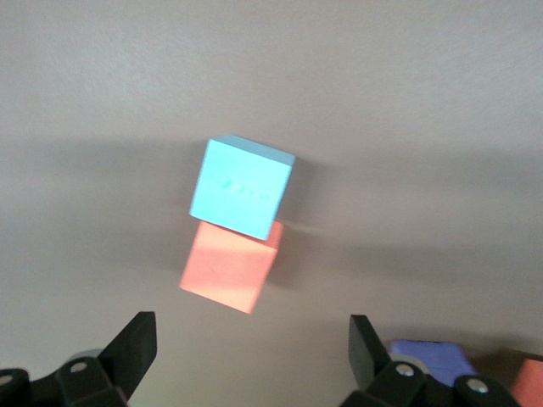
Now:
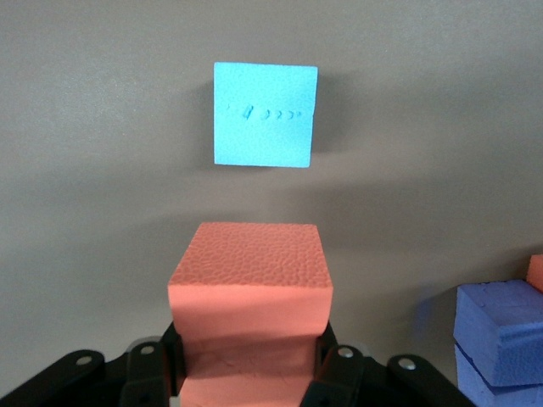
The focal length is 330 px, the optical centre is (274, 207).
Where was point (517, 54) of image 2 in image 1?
[488, 146]
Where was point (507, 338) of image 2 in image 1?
hidden
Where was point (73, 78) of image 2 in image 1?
[104, 66]
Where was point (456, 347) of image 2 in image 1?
hidden
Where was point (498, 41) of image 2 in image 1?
[474, 131]
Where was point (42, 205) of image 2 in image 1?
[49, 166]
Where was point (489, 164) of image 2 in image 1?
[446, 234]
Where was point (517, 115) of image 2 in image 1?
[478, 198]
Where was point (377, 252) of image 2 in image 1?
[330, 286]
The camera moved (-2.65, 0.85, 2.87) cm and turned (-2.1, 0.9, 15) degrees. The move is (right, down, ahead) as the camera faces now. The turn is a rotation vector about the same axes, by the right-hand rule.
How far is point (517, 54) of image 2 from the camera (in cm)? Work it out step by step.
Same point in image 1: (488, 146)
Lens distortion: small
With the camera's turn undone = (488, 146) rotated by (2.1, -0.9, -15) degrees = (458, 81)
Shift in x = 458 − 517 = -59 px
Pixels from centre = 458 − 274 = 184 px
Depth = (focal length × move right − pixels from centre × move ahead) / shift = (330 × (-2.65) − 184 × 2.87) / (-59) = (-874.5 − 528.08) / (-59) = -1402.58 / (-59) = 23.8 cm
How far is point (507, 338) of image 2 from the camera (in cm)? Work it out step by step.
Same point in image 1: hidden, so can't triangulate
Estimated depth ≈ 24.6 cm
